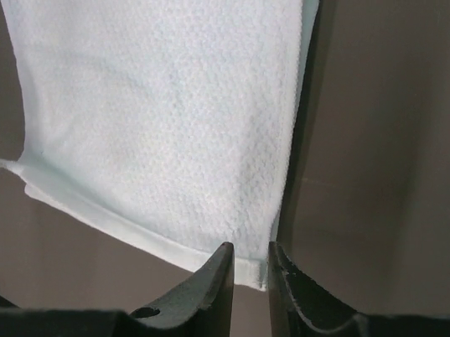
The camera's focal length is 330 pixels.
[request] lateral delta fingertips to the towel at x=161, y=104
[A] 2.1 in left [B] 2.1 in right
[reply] A
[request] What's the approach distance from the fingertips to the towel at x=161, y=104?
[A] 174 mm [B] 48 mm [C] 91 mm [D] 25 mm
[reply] C
